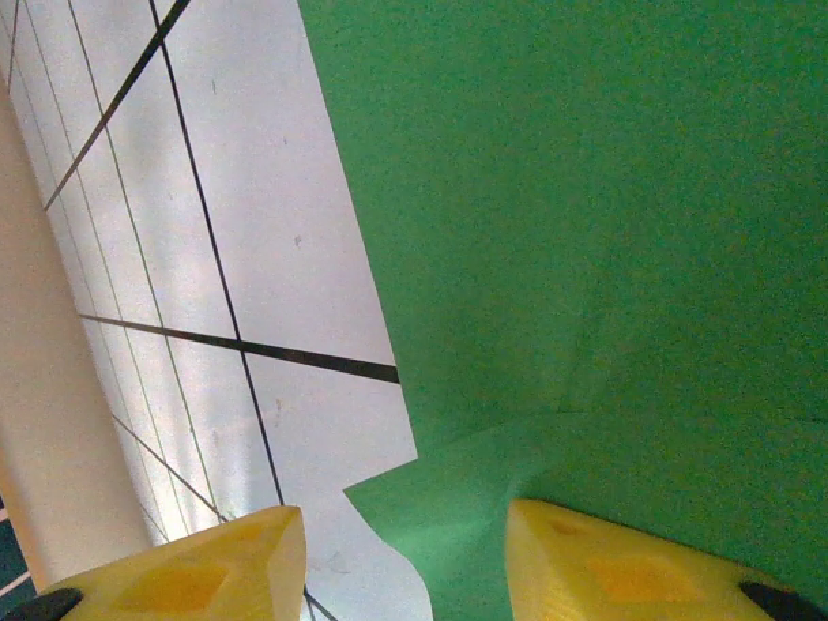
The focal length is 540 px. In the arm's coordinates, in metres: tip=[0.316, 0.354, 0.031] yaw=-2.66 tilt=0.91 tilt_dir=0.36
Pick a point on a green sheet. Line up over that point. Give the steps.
Green sheet: pixel (587, 180)
Where the gripper would land: (428, 516)
Gap right in the image ≈ 0.017 m
Gap up in the image ≈ 0.059 m
Image right, in the arm's axes = (cos(yaw), sin(yaw)) = (cos(-2.66), sin(-2.66)) = (-0.886, -0.463)
Image up, in the arm's axes = (-sin(yaw), cos(yaw)) = (0.463, -0.886)
Move = gap right × image right + gap up × image up = 0.017 × (-0.886, -0.463) + 0.059 × (0.463, -0.886) = (0.012, -0.060) m
New position = tip + move = (0.316, 0.354) + (0.012, -0.060) = (0.328, 0.294) m
Distance to move = √(0.012² + (-0.060)²) = 0.061 m
Lined up before the move (within 0.02 m)? 0.061 ≥ 0.02, so no
